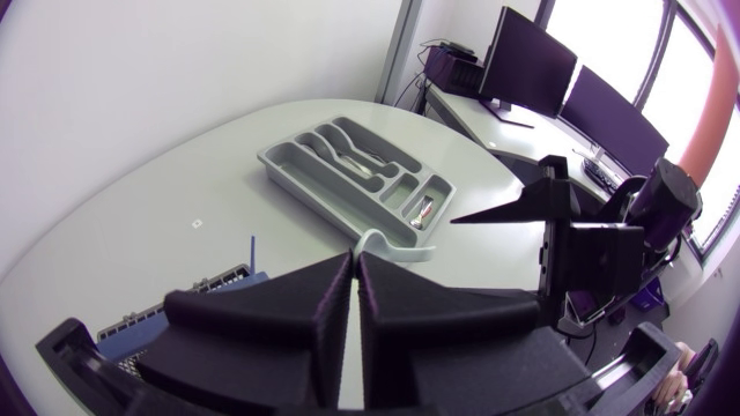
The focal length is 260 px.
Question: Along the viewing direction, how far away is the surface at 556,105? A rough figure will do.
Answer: The depth is 46 inches.

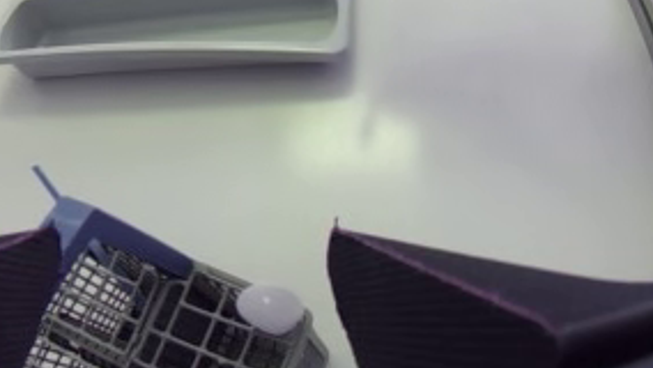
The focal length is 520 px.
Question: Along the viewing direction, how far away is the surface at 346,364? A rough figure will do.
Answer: The depth is 13 inches.

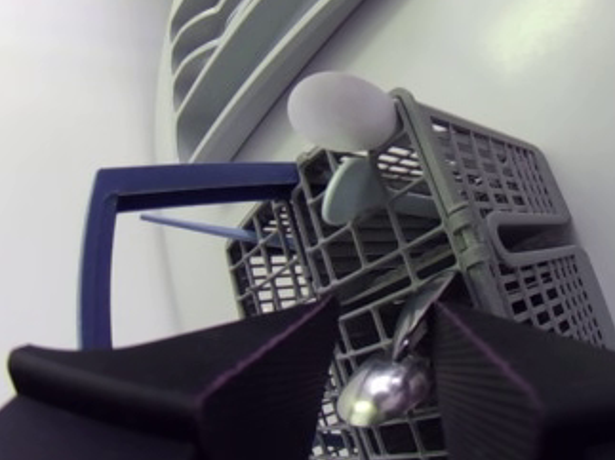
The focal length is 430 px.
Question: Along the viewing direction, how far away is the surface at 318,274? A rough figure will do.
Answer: The depth is 7 inches.

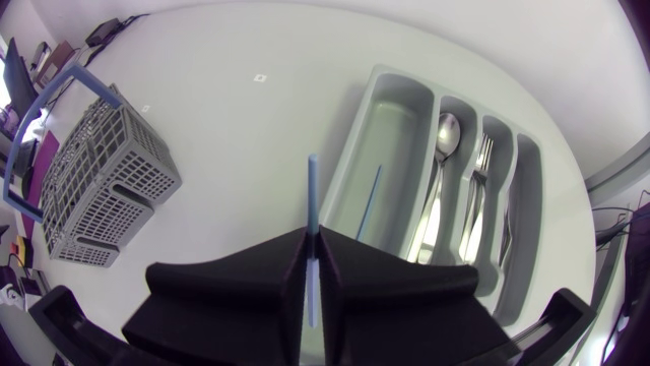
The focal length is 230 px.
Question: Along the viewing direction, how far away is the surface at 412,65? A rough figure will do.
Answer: The depth is 14 inches.

